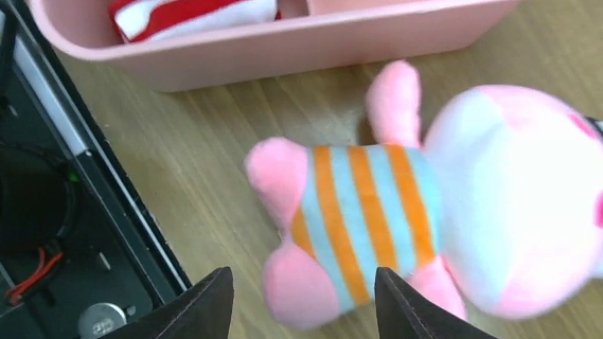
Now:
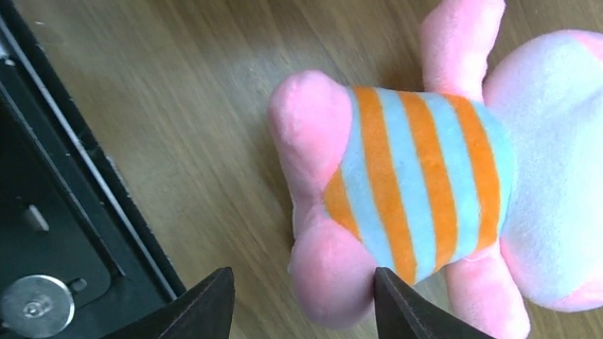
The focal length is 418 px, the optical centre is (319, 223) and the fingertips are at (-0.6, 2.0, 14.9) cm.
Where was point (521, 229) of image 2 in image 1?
[452, 244]
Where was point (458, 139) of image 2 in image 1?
[388, 176]
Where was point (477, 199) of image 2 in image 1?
[406, 221]
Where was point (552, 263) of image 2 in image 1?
[478, 270]
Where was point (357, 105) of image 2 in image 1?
[313, 158]
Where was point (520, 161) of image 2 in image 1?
[442, 188]
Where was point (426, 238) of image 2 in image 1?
[367, 254]
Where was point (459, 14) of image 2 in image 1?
[385, 86]
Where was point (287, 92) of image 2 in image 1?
[253, 153]
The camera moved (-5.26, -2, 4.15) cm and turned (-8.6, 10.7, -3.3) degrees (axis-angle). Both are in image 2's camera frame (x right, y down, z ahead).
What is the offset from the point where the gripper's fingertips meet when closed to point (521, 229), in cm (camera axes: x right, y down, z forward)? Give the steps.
Same point in image 1: (452, 244)
Lens distortion: small
With the camera's turn undone = (452, 244) rotated by (8.6, -10.7, 3.3) degrees = (371, 187)
Shift in x = 371 - 521 = -150 px
Pixels from centre = 371 - 319 = 52 px
Depth = (focal length * move right - pixels from centre * move ahead) / shift = (418 * (-5.26) - 52 * 4.15) / (-150) = (-2198.68 - 215.8) / (-150) = -2414.48 / (-150) = 16.1 cm
Right of the camera = (x - centre x) * depth / focal length = (521 - 319) * 16.1 / 418 = 7.8 cm
Down from the camera = (y - centre y) * depth / focal length = (229 - 223) * 16.1 / 418 = 0.2 cm
From the fingertips = (right, down, depth) - fingertips = (7.8, 0.2, 16.1) - (-0.6, 2.0, 14.9) = (8.4, -1.8, 1.2) cm
Would the fingertips close on that exact spot? no
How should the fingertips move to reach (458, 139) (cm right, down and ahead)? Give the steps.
Same point in image 1: (388, 176)
Lens distortion: small
With the camera's turn undone = (388, 176) rotated by (8.6, -10.7, 3.3) degrees = (314, 114)
Shift in x = 314 - 458 = -144 px
Pixels from centre = 314 - 319 = -5 px
Depth = (focal length * move right - pixels from centre * move ahead) / shift = (418 * (-5.26) - (-5) * 4.15) / (-144) = (-2198.68 - (-20.75)) / (-144) = -2177.93 / (-144) = 15.1 cm
Right of the camera = (x - centre x) * depth / focal length = (458 - 319) * 15.1 / 418 = 5.0 cm
Down from the camera = (y - centre y) * depth / focal length = (139 - 223) * 15.1 / 418 = -3.0 cm
From the fingertips = (right, down, depth) - fingertips = (5.0, -3.0, 15.1) - (-0.6, 2.0, 14.9) = (5.6, -5.0, 0.2) cm
Would the fingertips close on that exact spot? no
